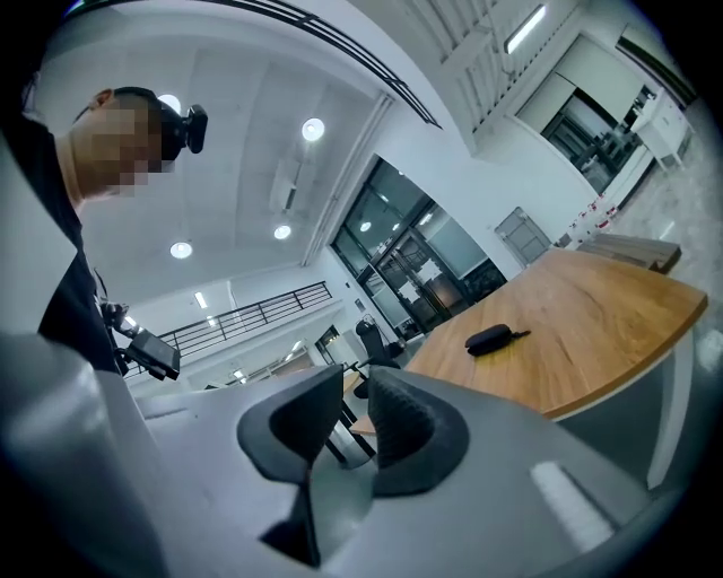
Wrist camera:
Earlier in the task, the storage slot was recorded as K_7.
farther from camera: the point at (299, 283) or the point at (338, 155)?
the point at (299, 283)
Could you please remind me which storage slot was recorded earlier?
K_7
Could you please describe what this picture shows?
A fisheye view from a gripper shows its black fingers in front of a table with a small black item on it, with a person on the left in a bright, high-ceilinged indoor space.
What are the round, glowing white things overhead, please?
Ceiling lights
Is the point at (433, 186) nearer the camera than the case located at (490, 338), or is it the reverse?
the case located at (490, 338)
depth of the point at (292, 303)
4.80 m
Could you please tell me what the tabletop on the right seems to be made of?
It seems to be made of wood.
